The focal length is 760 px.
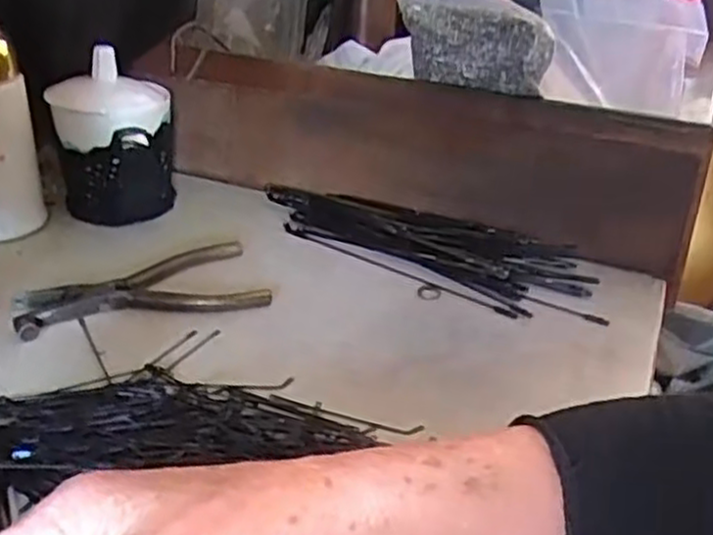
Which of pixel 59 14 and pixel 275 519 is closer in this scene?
pixel 275 519

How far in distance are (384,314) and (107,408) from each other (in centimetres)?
19.2

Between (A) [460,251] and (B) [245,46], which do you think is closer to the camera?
(A) [460,251]

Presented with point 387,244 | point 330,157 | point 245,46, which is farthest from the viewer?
point 245,46

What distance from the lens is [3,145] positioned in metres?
0.547

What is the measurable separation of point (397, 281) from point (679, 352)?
1.211ft

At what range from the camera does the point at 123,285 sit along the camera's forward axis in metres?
0.505

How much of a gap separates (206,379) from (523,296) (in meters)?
0.226

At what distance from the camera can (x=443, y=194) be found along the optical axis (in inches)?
24.33

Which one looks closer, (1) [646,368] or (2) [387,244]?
(1) [646,368]

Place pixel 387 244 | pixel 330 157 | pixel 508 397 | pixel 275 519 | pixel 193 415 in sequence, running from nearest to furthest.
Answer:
1. pixel 275 519
2. pixel 193 415
3. pixel 508 397
4. pixel 387 244
5. pixel 330 157

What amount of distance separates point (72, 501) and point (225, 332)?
0.239 metres

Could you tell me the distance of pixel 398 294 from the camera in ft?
1.763

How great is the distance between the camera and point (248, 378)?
1.434ft

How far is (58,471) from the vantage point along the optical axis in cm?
36.2

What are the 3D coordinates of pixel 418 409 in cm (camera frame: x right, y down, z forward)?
(3.4, 7.8, 42.3)

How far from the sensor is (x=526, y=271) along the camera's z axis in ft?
1.783

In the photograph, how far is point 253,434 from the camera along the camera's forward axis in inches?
15.29

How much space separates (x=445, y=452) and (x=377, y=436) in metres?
0.123

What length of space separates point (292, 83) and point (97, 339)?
0.920ft

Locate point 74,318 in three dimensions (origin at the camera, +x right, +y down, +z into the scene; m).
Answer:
(-0.178, 0.032, 0.483)

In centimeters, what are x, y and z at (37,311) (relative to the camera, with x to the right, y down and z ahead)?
(-20.2, 2.7, 48.4)

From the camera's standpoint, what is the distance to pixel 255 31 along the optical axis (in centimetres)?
82.3
